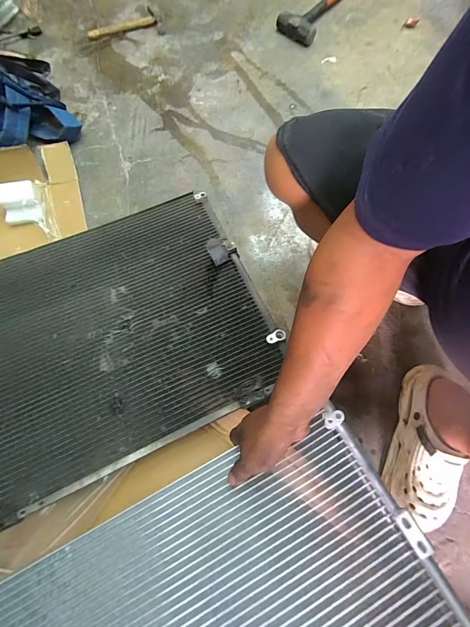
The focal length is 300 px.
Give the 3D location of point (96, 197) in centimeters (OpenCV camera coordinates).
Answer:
(-36.4, -30.7, 78.5)

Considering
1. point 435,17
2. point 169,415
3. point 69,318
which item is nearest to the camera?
point 169,415

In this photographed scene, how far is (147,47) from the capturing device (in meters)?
0.90

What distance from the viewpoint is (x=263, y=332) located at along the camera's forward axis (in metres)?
0.63

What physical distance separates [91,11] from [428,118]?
126.6cm

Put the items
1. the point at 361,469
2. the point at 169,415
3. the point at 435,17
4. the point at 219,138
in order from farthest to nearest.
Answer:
the point at 435,17, the point at 219,138, the point at 169,415, the point at 361,469

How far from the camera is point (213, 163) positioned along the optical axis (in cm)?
80.9

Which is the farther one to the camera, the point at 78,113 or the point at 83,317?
the point at 78,113

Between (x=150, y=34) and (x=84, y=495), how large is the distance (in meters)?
1.26

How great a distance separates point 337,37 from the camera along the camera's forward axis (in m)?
0.90

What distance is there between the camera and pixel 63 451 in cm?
56.7

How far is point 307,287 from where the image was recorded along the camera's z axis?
33.2 cm

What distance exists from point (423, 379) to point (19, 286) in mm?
904

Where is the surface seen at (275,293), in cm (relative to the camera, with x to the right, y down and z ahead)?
(9.8, -5.2, 72.4)

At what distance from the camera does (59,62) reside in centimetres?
86.4

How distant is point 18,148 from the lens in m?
0.71

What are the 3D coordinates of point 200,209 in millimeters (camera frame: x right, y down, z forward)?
(-85, -264, 748)

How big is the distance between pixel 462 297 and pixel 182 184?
69.1cm

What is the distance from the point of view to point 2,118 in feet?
2.48

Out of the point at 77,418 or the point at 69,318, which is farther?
the point at 69,318

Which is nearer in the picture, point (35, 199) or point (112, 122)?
point (35, 199)

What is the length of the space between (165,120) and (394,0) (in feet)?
2.98

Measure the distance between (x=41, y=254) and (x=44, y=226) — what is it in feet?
0.26
